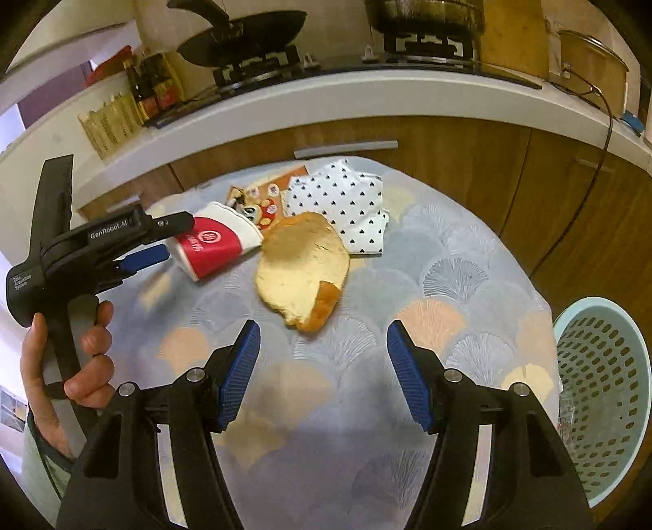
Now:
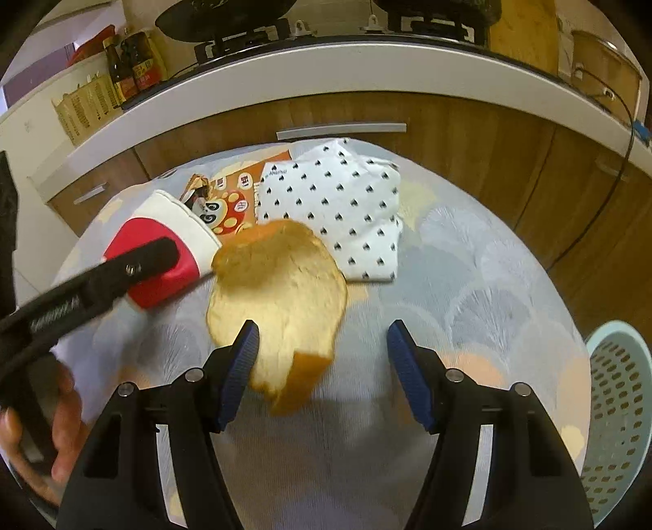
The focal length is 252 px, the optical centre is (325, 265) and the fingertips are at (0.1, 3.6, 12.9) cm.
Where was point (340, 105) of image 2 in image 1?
[345, 129]
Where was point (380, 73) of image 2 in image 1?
[374, 102]
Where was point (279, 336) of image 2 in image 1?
[305, 289]
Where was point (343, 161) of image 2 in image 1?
[344, 175]
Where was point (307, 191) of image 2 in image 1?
[321, 196]
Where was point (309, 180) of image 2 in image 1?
[322, 189]
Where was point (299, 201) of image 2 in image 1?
[316, 203]
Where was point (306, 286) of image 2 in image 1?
[322, 258]
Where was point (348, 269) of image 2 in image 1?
[350, 247]
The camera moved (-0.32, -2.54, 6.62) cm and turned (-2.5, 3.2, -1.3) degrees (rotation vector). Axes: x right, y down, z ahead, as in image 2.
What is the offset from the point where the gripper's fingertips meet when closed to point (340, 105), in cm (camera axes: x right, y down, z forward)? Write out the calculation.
Same point in image 1: (345, 129)
Lens distortion: too large to triangulate
Estimated depth ~ 22.5 cm
Right of the camera ~ 1.5 cm
Down from the camera ~ -16.7 cm
From the fingertips = (right, down, depth) - fingertips = (1.5, -16.7, 22.5) - (0.1, 3.6, 12.9) = (1.4, -20.3, 9.6) cm
Between the fingers? no
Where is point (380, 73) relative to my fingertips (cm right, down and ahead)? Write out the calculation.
Same point in image 1: (374, 102)
Lens distortion: too large to triangulate
Estimated depth ~ 18.5 cm
Right of the camera ~ 5.2 cm
Down from the camera ~ -18.3 cm
From the fingertips = (right, down, depth) - fingertips = (5.2, -18.3, 18.5) - (0.1, 3.6, 12.9) = (5.1, -21.9, 5.6) cm
Between the fingers? no
